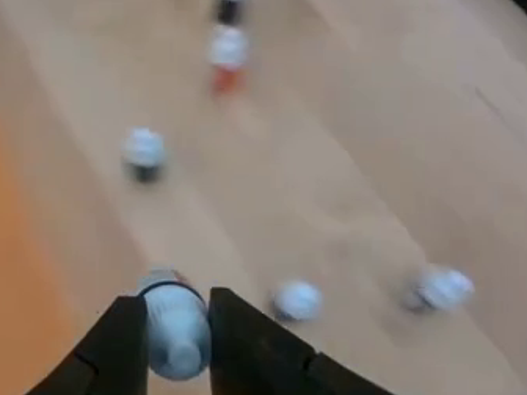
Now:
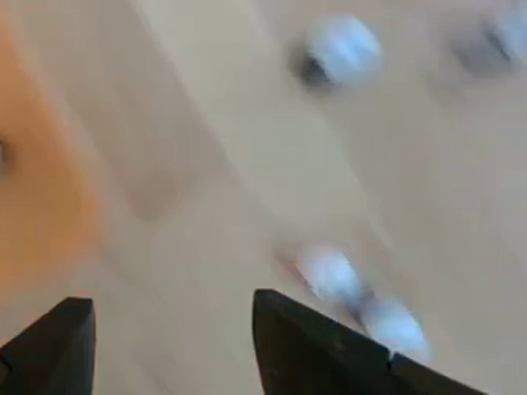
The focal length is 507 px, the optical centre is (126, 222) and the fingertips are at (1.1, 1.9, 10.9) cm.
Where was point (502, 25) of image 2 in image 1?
[422, 281]
